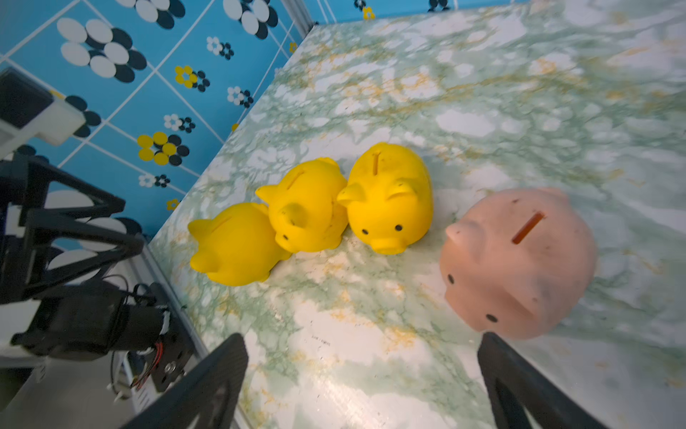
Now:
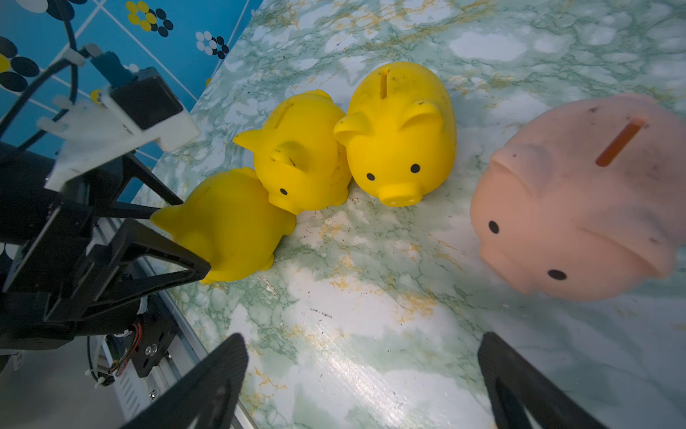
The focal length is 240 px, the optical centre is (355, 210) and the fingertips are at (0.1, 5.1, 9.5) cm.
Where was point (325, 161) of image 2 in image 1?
[323, 220]
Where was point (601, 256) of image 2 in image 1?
[515, 307]
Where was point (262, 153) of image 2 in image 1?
[275, 207]
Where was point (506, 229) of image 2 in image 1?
[458, 282]
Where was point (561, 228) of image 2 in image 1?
[490, 285]
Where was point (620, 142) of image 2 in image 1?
[527, 227]
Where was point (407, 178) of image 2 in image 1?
[392, 235]
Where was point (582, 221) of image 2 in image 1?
[500, 281]
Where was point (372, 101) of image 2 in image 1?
[367, 176]
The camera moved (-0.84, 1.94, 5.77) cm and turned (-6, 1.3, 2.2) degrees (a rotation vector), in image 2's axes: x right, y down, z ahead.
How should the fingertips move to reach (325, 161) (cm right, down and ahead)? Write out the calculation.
In image 1: (323, 220)
Lens distortion: small, but non-square pixels can throw off triangulation
Depth by eye ~ 22.7 cm
Right of the camera ~ -2.9 cm
Down from the camera ~ -4.3 cm
From the fingertips = (right, down, depth) - fingertips = (-2.9, -4.3, 22.7) - (0.1, 5.1, 9.5) = (-3.0, -9.4, 13.2) cm
Would the fingertips close on that exact spot? no
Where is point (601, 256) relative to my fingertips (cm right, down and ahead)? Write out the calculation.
In image 1: (515, 307)
Lens distortion: small
With the camera's turn undone = (515, 307) rotated by (6, -1.3, -2.2) degrees = (505, 272)
Disparity in x = 505 - 601 = -96 px
Pixels from centre = 505 - 355 = 150 px
Depth = (focal length * move right - pixels from centre * move ahead) / disparity = (240 * (-0.84) - 150 * 5.77) / (-96) = (-201.6 - 865.5) / (-96) = -1067.1 / (-96) = 11.1 cm
Right of the camera = (x - centre x) * depth / focal length = (601 - 355) * 11.1 / 240 = 11.4 cm
Down from the camera = (y - centre y) * depth / focal length = (256 - 210) * 11.1 / 240 = 2.1 cm
From the fingertips = (right, down, depth) - fingertips = (11.4, 2.1, 11.1) - (0.1, 5.1, 9.5) = (11.3, -3.0, 1.6) cm
Would the fingertips close on that exact spot? no
